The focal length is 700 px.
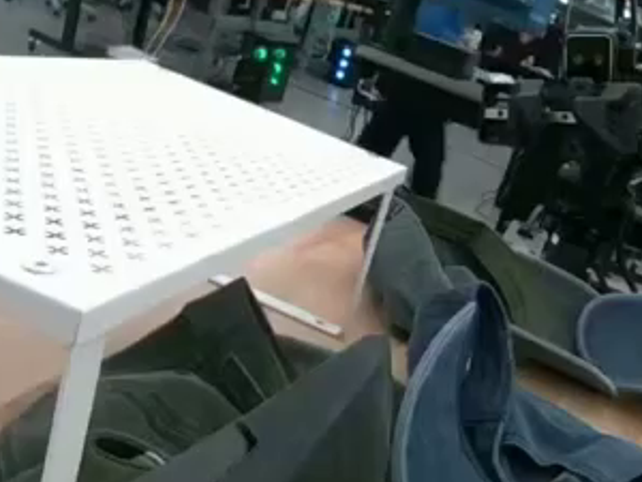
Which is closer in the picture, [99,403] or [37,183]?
[37,183]

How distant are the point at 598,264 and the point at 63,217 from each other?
1.974 feet

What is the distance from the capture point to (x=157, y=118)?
1.340 ft

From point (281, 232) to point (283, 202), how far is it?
28mm

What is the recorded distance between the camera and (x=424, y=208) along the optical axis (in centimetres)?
68.6

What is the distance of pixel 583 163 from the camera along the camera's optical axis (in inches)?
27.32

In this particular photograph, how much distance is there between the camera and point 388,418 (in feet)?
0.338

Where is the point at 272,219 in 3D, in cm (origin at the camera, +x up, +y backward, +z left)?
(0.9, -30.9, 1.9)

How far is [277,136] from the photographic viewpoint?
1.495 feet

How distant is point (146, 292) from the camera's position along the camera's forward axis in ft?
0.759

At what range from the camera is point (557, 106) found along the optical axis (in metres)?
0.574

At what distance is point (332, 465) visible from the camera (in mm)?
77

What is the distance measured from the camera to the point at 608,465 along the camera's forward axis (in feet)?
1.259

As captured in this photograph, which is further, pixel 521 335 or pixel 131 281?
pixel 521 335

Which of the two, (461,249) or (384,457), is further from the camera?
(461,249)

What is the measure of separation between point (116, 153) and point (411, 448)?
0.191 meters

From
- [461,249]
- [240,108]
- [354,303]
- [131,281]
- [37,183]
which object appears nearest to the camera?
[131,281]

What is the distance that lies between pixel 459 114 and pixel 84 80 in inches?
32.85

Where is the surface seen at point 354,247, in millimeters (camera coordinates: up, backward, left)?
(-6, -698, -35)

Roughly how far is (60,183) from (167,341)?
14.2 centimetres

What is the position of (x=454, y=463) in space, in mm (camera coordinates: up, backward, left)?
(-118, -361, -71)

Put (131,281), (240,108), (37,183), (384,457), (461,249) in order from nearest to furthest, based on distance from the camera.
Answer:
(384,457) < (131,281) < (37,183) < (240,108) < (461,249)
